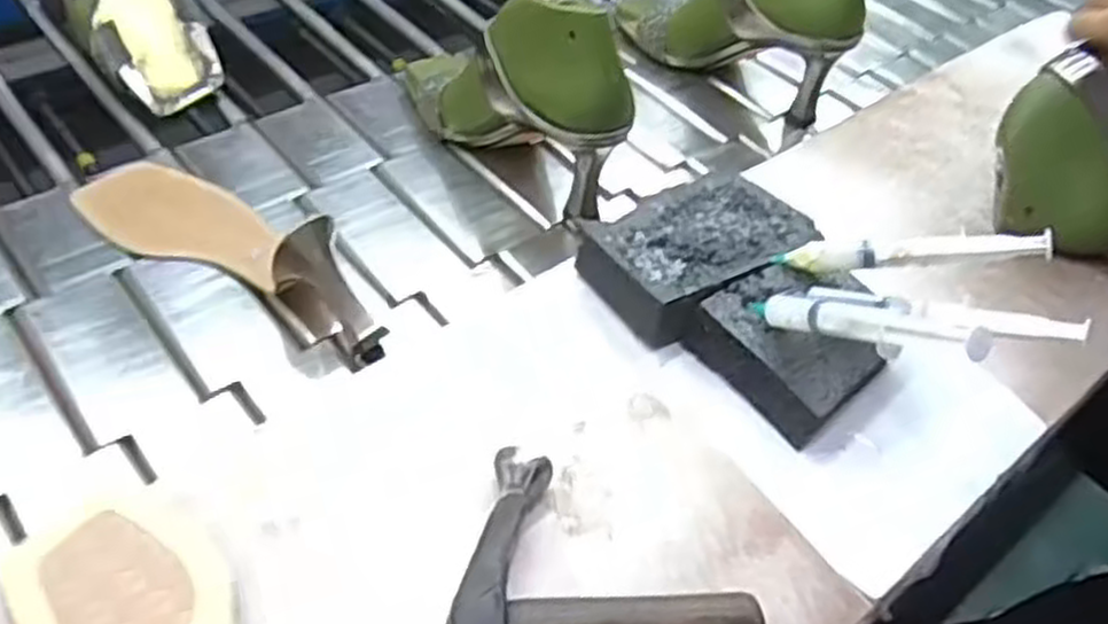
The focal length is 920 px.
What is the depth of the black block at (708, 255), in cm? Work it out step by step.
Endpoints: (605, 304), (765, 189)
Physical span ≈ 11.6 cm
Apparent span = √((765 - 605)² + (304 - 189)²) = 197 px
Distance from the camera = focal length × physical span / apparent span = 920 × 11.6 / 197 = 54.2 cm
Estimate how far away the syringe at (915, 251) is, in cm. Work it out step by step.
Endpoints: (774, 260), (1053, 244)
Physical span ≈ 15.1 cm
Apparent span = √((1053 - 774)² + (260 - 244)²) = 279 px
Distance from the camera = focal length × physical span / apparent span = 920 × 15.1 / 279 = 49.8 cm
